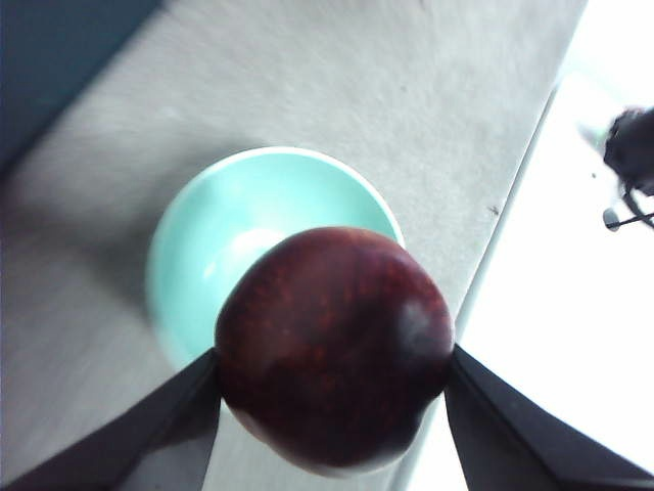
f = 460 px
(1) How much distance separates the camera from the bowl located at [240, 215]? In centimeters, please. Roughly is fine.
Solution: 26 cm
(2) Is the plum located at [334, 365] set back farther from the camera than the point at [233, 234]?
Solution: nope
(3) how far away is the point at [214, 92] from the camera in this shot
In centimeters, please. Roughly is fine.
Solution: 27 cm
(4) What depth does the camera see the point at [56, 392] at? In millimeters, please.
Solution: 217 mm
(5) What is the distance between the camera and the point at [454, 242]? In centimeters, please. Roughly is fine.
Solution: 32 cm
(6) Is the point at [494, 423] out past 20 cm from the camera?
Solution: nope
